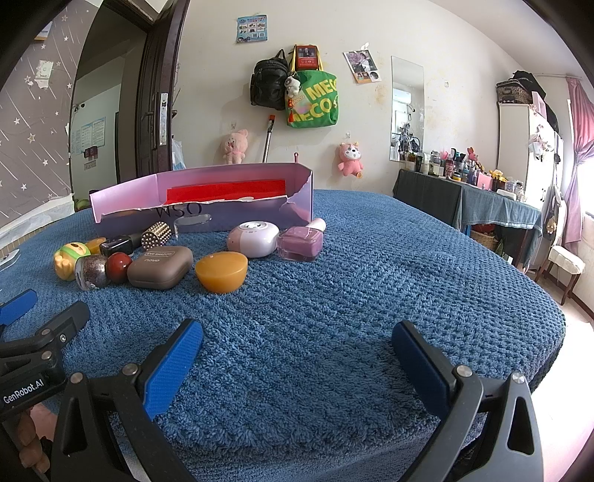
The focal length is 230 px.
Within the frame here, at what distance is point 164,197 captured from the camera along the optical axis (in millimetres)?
431

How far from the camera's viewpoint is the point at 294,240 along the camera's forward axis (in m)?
0.195

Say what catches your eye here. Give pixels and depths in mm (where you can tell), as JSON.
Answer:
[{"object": "pink round compact", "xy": [252, 239], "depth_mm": 188}, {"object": "purple nail polish bottle", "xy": [300, 243], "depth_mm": 193}, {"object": "green tote bag", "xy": [316, 99], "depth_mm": 1117}, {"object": "narrow mirror", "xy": [407, 108]}, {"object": "orange half-dome", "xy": [221, 271], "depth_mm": 145}, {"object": "cluttered dresser", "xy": [463, 174], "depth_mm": 1331}]

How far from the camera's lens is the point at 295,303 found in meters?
0.140

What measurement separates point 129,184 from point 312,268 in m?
0.370

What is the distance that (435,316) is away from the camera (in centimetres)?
12.3

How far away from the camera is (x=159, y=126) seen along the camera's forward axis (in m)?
0.699

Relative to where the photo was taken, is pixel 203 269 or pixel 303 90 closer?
pixel 203 269

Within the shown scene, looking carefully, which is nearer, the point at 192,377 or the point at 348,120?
the point at 192,377

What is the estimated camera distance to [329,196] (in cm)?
47.0

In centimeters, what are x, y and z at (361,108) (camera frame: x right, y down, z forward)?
(44.5, -103.6, 129.4)

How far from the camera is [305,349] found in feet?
0.347

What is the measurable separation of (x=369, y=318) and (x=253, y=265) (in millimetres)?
102

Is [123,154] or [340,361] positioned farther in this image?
[123,154]

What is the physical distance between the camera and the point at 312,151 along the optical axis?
4.602 feet

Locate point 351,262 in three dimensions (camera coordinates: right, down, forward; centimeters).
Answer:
(4.6, 0.5, 19.2)

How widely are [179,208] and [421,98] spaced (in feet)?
6.302

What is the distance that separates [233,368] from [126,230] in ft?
0.852
